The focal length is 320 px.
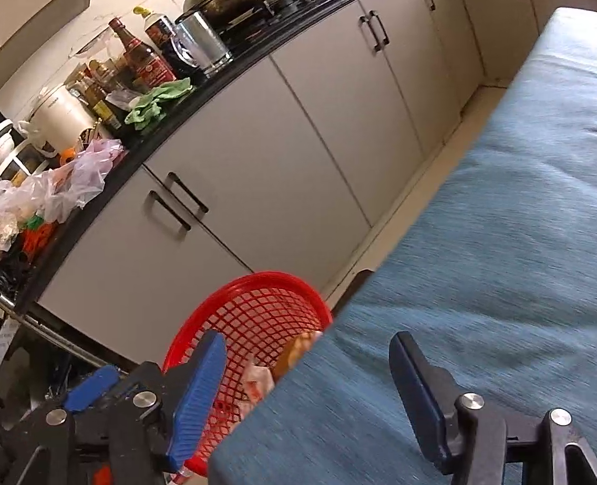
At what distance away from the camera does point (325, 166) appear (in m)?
0.91

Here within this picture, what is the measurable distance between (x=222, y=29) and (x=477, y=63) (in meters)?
1.24

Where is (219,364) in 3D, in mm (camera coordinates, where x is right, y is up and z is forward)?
(-28, -44, 108)

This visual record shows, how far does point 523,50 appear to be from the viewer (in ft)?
3.45

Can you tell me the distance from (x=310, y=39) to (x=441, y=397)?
0.88 metres

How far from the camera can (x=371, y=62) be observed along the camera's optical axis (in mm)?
880

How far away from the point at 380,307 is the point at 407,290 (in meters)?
0.02

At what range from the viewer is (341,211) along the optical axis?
1.01m

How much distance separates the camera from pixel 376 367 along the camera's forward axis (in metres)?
0.14

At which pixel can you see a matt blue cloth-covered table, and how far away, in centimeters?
[574,214], 13.0 centimeters

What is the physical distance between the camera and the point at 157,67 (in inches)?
27.26

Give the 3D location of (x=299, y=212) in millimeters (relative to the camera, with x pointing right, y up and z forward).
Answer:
(4, 84, 903)

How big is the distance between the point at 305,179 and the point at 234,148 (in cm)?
23.2

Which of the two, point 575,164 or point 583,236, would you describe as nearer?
point 583,236

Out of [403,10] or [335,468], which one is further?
[403,10]

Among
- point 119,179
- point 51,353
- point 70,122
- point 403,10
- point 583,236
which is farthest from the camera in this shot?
point 403,10

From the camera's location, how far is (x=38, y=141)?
0.71 metres

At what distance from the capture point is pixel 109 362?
2.261 feet
